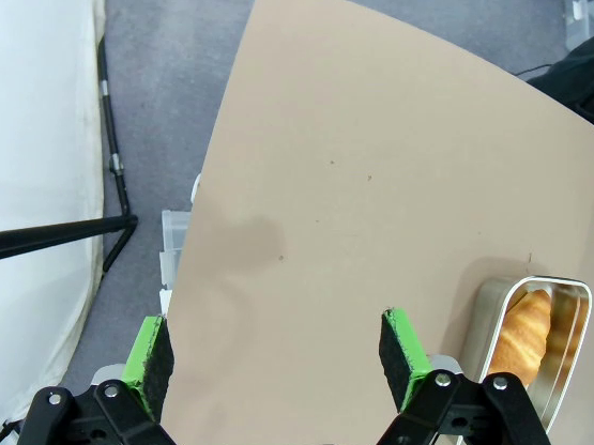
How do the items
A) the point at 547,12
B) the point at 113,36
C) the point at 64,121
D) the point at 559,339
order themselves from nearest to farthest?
1. the point at 559,339
2. the point at 64,121
3. the point at 113,36
4. the point at 547,12

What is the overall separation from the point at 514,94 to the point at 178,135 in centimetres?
98.0

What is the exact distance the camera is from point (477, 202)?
322 mm

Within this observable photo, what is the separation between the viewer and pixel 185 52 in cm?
108.6

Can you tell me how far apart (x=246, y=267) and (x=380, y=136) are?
0.149m

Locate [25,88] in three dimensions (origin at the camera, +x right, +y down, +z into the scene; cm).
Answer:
(-60.9, -29.9, 68.3)

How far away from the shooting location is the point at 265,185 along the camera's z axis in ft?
0.966

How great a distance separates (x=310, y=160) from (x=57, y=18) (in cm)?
94.4

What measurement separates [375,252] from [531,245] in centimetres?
16.9

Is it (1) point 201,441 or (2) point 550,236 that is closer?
(1) point 201,441

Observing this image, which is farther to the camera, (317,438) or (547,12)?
(547,12)

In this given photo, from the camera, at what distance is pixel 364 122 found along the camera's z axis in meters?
0.301

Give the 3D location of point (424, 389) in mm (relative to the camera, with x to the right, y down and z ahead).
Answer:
(33, 44, 91)

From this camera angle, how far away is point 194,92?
3.616ft

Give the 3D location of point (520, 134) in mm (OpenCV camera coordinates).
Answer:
(215, -84, 324)

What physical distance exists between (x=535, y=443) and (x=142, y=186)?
1.172 meters

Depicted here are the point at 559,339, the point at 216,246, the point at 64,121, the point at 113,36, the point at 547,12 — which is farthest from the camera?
the point at 547,12

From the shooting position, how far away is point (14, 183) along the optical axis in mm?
673

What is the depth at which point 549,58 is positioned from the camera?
1303mm

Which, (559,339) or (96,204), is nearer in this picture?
(559,339)

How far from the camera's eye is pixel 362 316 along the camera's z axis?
12.36 inches

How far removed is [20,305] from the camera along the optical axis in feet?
2.357

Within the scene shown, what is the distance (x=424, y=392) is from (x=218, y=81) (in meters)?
1.156
